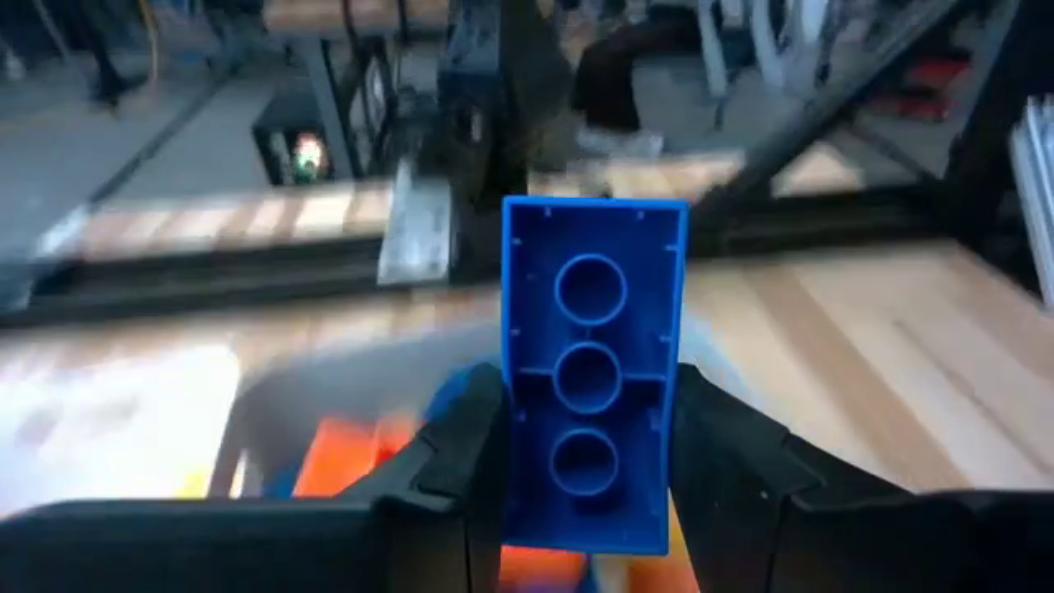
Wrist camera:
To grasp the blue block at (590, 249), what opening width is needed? about 3.0 centimetres
